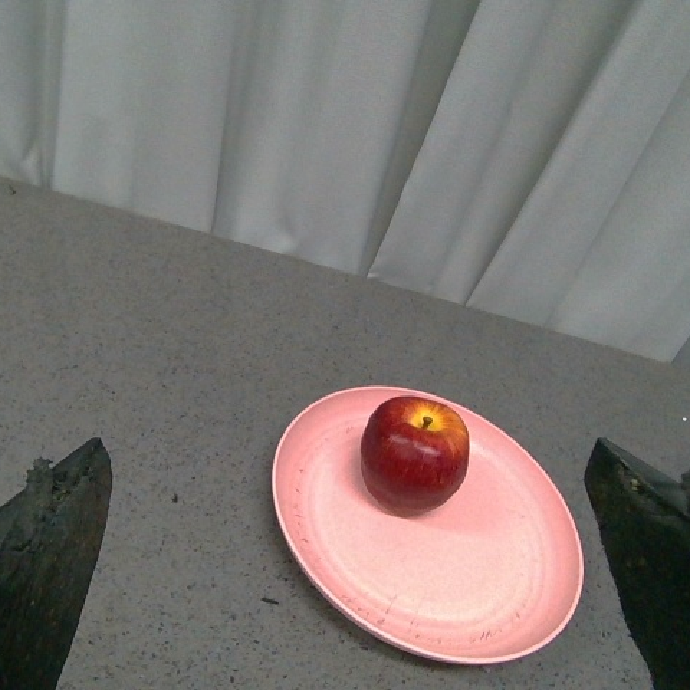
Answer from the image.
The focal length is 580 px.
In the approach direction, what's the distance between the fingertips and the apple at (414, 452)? The gripper's remaining advance to be level with the apple at (414, 452) is 21.5 centimeters.
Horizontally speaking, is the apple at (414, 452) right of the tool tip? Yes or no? Yes.
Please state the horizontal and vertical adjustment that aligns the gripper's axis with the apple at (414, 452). The sideways and vertical offset from the gripper's axis to the apple at (414, 452) is 7.1 centimeters right and 17.8 centimeters down.
